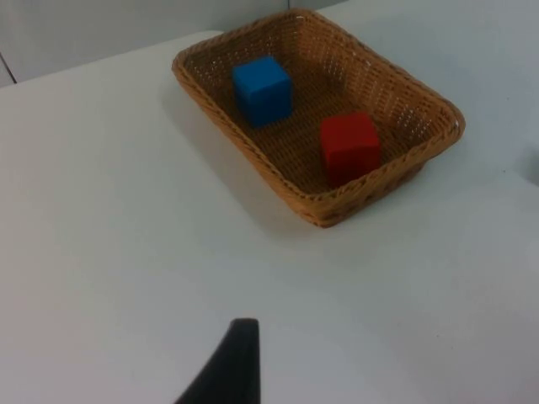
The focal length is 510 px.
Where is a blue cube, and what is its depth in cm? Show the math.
Location: (263, 86)
Edges: (253, 60), (273, 121)
Span in pixels = √((273 − 253)² + (121 − 60)²) = 64 px
Physical span ≈ 7.0 cm
Distance from the camera = focal length × physical span / span in pixels = 510 × 7.0 / 64 = 55.8 cm
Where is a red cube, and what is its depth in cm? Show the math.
Location: (349, 138)
Edges: (322, 154), (379, 141)
Span in pixels = √((379 − 322)² + (154 − 141)²) = 58 px
Physical span ≈ 5.3 cm
Distance from the camera = focal length × physical span / span in pixels = 510 × 5.3 / 58 = 46.6 cm
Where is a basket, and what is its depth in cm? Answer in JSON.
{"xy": [339, 77], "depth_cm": 61.0}
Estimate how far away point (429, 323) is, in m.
0.43
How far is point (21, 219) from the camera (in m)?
0.53
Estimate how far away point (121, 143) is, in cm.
59.9
